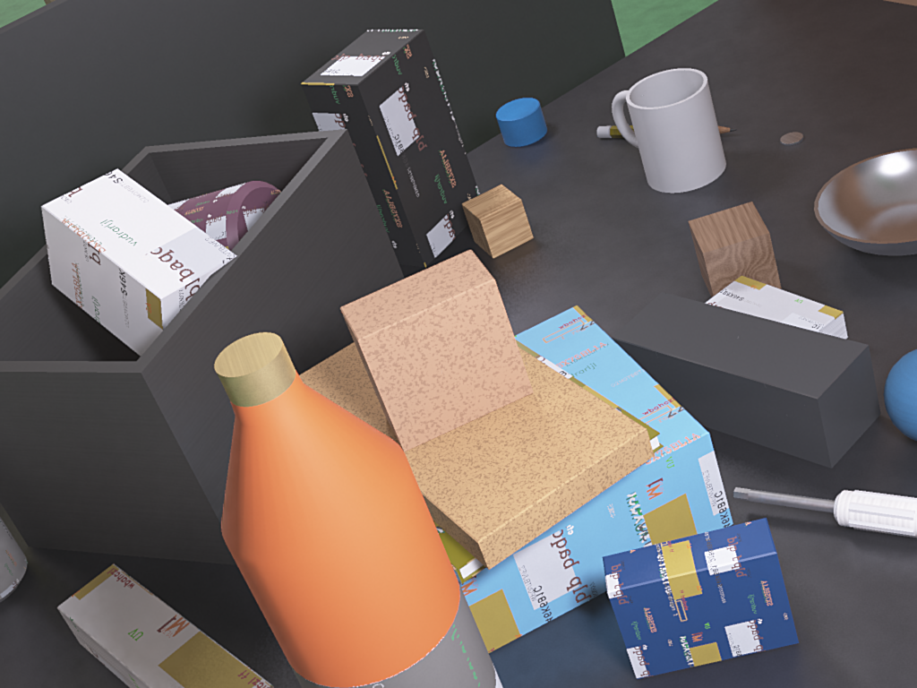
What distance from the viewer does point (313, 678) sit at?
65.2 cm

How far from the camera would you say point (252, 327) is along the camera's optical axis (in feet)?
3.287

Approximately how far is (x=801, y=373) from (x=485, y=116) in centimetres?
94.4

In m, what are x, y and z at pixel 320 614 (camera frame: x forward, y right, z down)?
(0.620, -0.060, 0.117)

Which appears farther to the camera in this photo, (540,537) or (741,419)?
(741,419)

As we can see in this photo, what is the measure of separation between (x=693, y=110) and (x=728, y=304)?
22.5cm

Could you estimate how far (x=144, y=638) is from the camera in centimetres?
90.2

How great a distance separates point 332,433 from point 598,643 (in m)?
0.297

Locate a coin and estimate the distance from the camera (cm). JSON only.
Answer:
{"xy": [792, 139], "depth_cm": 123.2}

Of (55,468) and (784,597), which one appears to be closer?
(784,597)

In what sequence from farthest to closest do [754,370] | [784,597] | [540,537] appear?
[754,370] > [540,537] > [784,597]

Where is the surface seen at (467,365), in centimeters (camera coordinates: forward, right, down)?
(84.1, 0.5, 1.2)

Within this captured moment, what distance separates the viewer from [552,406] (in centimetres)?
85.0

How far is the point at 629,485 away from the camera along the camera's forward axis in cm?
83.5

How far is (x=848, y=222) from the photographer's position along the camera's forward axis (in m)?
1.092

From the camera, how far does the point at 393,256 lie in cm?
116.9

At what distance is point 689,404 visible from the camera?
37.77 inches

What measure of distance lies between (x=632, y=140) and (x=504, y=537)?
579mm
